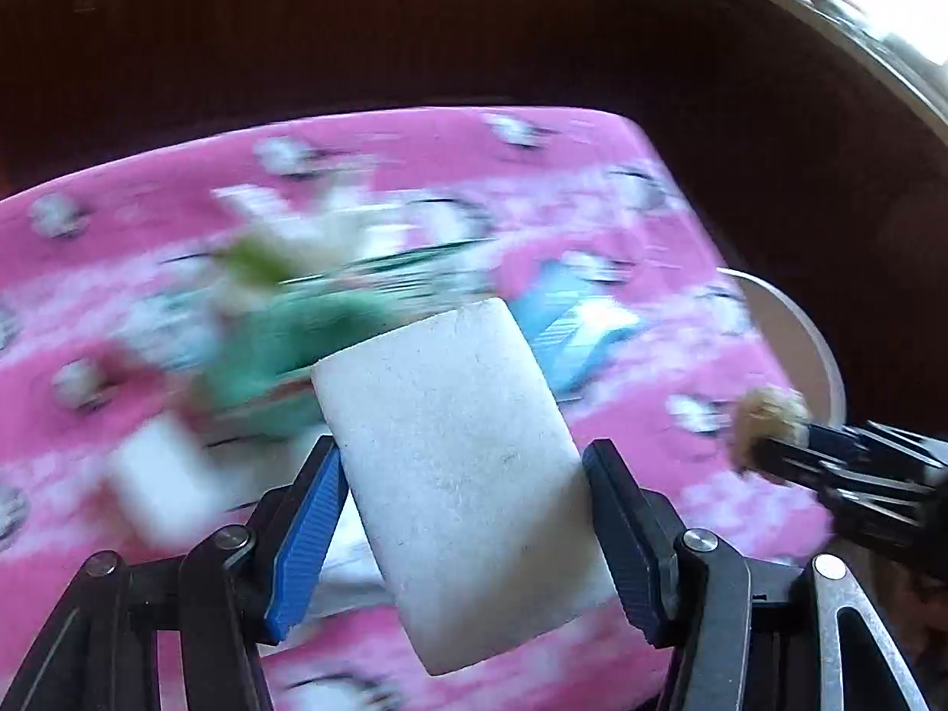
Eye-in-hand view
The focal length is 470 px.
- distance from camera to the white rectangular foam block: 10.9 cm.
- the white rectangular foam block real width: 5.5 cm.
